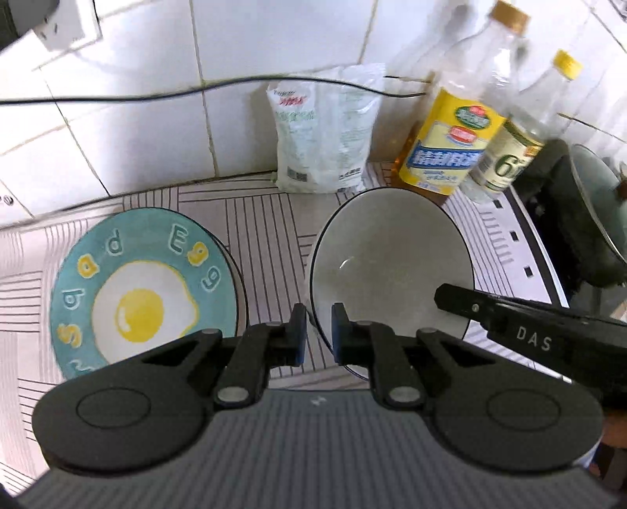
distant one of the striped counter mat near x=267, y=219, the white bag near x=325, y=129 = the striped counter mat
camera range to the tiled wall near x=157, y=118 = 23 cm
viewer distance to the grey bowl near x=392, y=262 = 18 cm
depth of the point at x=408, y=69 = 24 cm
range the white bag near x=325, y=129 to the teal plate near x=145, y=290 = 21 cm
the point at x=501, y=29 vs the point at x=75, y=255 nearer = the point at x=501, y=29
